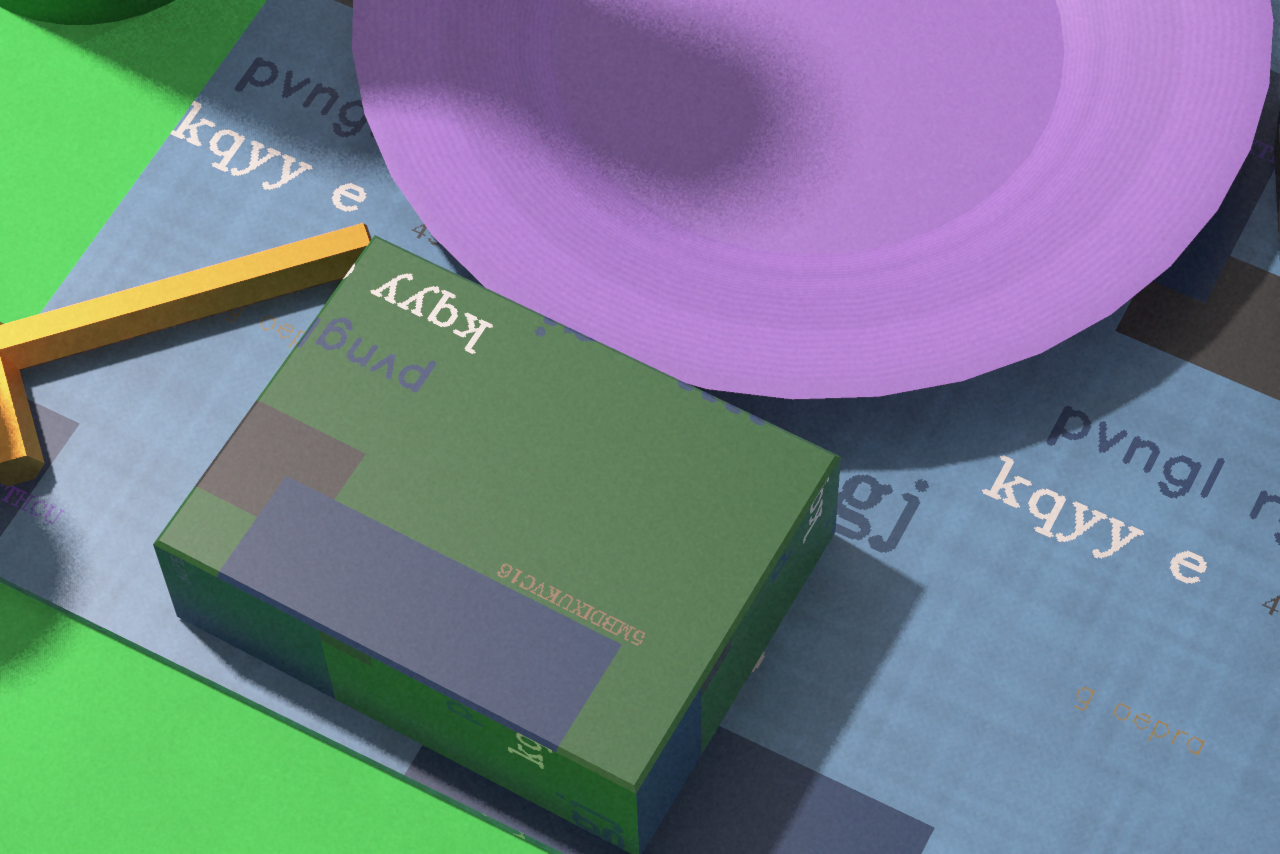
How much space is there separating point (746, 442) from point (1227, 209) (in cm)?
11.1

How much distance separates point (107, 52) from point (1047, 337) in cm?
18.6

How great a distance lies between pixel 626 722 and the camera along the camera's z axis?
0.489 meters

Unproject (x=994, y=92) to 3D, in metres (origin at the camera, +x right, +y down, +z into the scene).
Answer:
(0.065, -0.061, 0.575)

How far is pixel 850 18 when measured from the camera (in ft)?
1.917

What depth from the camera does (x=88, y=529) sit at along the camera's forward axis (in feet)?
1.768

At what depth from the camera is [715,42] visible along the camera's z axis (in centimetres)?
58.2

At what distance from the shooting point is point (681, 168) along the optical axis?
568 mm

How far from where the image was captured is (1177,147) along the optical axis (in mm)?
558

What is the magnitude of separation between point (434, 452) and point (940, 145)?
0.387 ft

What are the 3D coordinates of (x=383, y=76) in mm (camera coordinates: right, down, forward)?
(-46, -63, 566)

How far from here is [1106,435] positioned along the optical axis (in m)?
0.544

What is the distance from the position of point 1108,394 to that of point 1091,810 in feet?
0.256

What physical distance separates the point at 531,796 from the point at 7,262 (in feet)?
0.473

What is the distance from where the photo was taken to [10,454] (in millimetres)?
537

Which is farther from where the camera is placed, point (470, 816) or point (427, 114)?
point (427, 114)

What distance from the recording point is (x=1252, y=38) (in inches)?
22.29

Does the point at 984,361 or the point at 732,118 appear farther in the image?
the point at 732,118

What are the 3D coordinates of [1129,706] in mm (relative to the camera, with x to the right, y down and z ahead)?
(80, 46, 519)

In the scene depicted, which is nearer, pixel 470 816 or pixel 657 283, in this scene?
pixel 470 816
